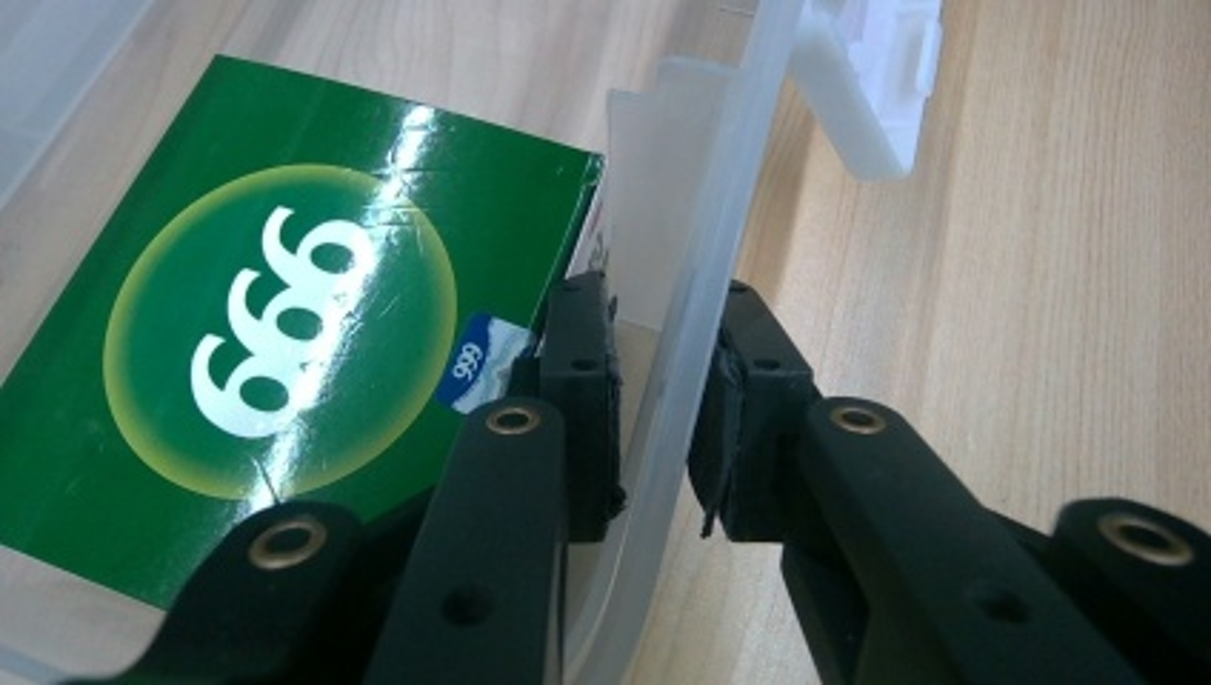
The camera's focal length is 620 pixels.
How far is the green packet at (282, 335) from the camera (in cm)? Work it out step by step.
Physical size: about 8.6 cm
Edge pixels: (119, 590), (429, 107)
Size in pixels = sqrt((429 - 119)^2 + (590 - 107)^2) = 574 px
Distance = focal length * physical size / size in pixels = 620 * 8.6 / 574 = 9.3 cm
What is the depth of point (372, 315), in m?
0.095
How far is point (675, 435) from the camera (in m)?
0.084
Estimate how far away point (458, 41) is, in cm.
21.3
